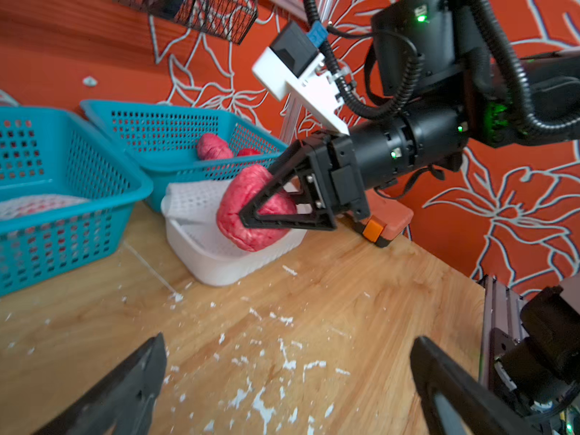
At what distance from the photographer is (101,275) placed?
0.994 feet

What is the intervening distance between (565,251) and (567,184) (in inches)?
5.33

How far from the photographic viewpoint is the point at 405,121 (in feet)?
0.65

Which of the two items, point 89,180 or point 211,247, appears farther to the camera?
point 89,180

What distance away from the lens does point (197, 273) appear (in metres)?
0.33

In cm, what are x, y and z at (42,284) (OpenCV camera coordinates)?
(-27.5, 6.9, 27.3)

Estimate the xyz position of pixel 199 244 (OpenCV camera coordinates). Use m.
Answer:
(-0.113, 0.031, 0.306)

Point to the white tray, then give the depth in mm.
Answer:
[224, 269], 313 mm

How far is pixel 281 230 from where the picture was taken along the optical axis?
0.793ft

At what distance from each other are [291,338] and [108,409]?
0.27 meters

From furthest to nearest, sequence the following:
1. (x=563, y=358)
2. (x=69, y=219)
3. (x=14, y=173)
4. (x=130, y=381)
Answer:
(x=14, y=173) > (x=563, y=358) > (x=69, y=219) > (x=130, y=381)

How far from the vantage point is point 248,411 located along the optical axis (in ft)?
0.79

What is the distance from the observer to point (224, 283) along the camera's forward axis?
337 mm

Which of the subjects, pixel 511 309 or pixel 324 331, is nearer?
pixel 324 331

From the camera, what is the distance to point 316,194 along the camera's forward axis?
0.644 feet

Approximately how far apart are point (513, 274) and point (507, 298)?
7.2 centimetres

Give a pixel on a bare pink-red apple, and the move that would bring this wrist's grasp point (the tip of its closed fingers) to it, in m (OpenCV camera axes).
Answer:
(235,203), offset (-0.050, -0.060, 0.127)

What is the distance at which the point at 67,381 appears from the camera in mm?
217

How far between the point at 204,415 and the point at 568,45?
792mm
